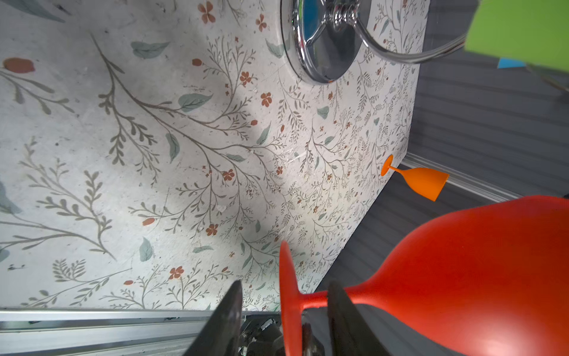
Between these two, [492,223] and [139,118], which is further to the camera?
[139,118]

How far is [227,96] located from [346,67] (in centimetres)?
18.0

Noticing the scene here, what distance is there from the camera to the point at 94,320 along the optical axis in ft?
0.67

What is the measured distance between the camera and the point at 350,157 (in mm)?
463

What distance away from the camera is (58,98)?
127mm

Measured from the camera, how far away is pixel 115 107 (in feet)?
0.48

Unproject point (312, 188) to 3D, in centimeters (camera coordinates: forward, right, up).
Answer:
(40.2, 5.5, -1.9)

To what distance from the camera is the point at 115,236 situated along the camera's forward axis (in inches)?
7.25

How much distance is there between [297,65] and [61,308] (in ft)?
1.07

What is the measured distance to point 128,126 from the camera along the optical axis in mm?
157

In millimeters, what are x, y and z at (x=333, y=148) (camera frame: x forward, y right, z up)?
(393, 95, 54)

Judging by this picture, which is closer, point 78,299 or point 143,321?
point 78,299

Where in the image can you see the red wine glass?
[476,277]

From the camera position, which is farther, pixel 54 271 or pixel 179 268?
pixel 179 268

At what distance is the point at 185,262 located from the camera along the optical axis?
25.5cm

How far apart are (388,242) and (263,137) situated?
0.72 metres

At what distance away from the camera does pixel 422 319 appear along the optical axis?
0.11 meters

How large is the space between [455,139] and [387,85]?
0.42 meters
